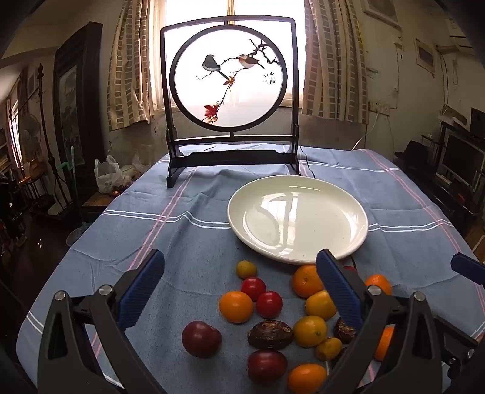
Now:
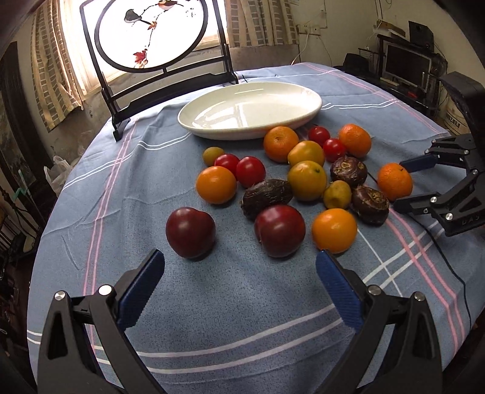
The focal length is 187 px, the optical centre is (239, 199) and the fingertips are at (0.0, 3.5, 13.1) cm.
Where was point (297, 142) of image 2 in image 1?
[320, 289]
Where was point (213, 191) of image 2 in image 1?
[231, 313]
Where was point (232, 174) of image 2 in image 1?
[252, 302]
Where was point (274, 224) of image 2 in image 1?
[261, 366]
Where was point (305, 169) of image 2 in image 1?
[310, 328]
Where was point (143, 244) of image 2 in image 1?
[161, 326]
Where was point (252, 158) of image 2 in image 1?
[274, 295]
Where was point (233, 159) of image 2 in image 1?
[260, 285]
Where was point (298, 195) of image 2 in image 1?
[296, 341]
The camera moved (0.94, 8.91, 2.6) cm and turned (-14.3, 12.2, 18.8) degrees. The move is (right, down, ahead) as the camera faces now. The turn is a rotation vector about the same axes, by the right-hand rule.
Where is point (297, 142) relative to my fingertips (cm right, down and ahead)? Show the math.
In image 1: (320, 289)
Lens distortion: too large to triangulate
Estimated depth ≈ 20.3 cm
Right of the camera ≈ 6.7 cm
Down from the camera ≈ -6.6 cm
Offset = (right, down, depth) − fingertips = (6.7, -6.6, 20.3) − (0.0, 3.5, 13.1) = (6.7, -10.1, 7.2) cm
Between the fingers? no
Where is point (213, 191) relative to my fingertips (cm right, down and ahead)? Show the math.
In image 1: (231, 313)
Lens distortion: too large to triangulate
Estimated depth ≈ 17.0 cm
Right of the camera = (x − centre x) × depth / focal length = (213 − 239) × 17.0 / 187 = -2.4 cm
Down from the camera = (y − centre y) × depth / focal length = (191 − 199) × 17.0 / 187 = -0.7 cm
Offset = (right, down, depth) − fingertips = (-2.4, -0.7, 17.0) − (0.0, 3.5, 13.1) = (-2.4, -4.2, 3.9) cm
Between the fingers? no
